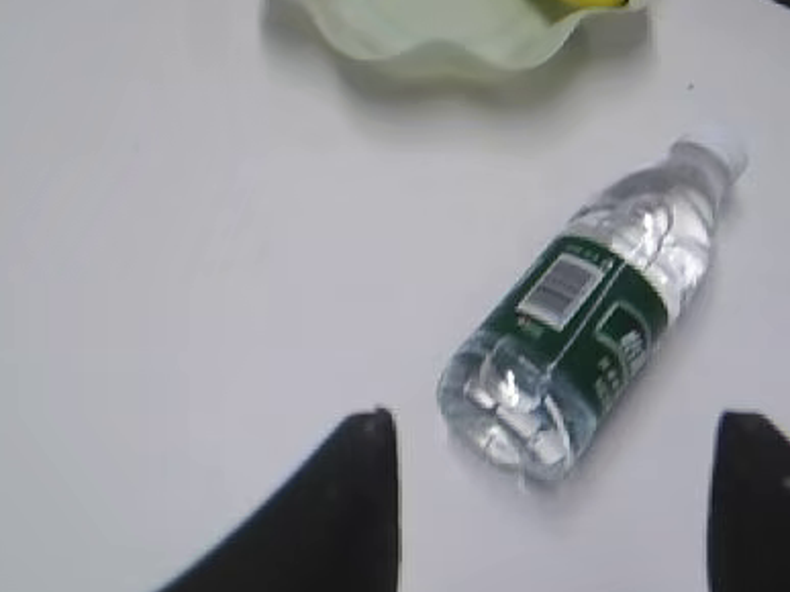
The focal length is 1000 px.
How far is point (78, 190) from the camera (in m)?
0.450
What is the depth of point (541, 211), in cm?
45.8
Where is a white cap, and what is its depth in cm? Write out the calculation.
Position in the image: (709, 137)
Endpoints: (696, 131), (746, 167)
Apparent size = √((746 - 696)² + (167 - 131)²) = 62 px
Real size ≈ 2.7 cm
Distance = focal length × real size / apparent size = 1000 × 2.7 / 62 = 43.5 cm
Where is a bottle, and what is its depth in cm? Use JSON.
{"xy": [533, 382], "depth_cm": 35.1}
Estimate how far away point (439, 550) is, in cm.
37.1
